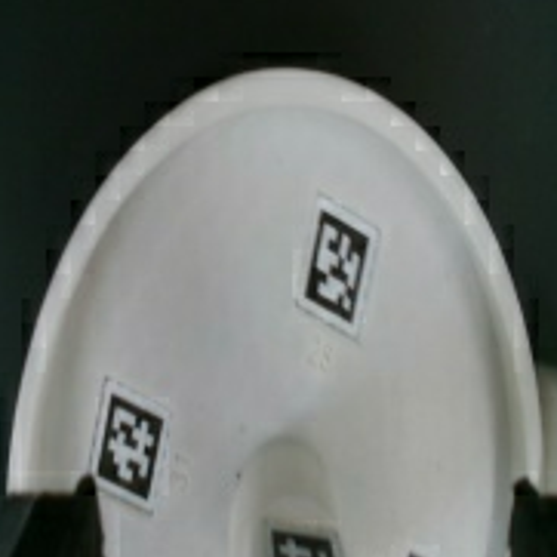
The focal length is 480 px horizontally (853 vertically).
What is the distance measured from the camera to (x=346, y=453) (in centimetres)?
19.7

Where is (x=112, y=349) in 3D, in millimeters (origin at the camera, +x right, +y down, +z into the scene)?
(-62, 15, 181)

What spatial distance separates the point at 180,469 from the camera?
7.51 inches

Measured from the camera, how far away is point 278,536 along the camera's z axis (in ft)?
0.53

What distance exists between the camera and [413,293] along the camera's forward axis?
7.49 inches

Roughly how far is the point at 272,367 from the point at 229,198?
41mm

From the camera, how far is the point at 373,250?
187mm

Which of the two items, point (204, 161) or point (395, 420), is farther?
point (395, 420)

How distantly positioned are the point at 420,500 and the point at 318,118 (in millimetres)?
99

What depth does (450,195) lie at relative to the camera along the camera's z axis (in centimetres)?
18.3

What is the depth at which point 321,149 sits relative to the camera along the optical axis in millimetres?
179

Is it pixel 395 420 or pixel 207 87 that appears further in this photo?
pixel 395 420

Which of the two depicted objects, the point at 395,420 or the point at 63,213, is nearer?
the point at 63,213

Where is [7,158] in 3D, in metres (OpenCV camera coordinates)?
(-0.096, -0.024, 0.171)

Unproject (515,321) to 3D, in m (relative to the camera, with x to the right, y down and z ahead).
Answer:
(0.089, 0.009, 0.185)

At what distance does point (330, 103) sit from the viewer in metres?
0.17

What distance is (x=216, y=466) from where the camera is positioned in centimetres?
19.2

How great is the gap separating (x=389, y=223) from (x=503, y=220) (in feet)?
0.15

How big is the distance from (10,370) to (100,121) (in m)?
0.06

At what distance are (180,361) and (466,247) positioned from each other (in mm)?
112

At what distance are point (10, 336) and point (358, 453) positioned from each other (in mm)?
136
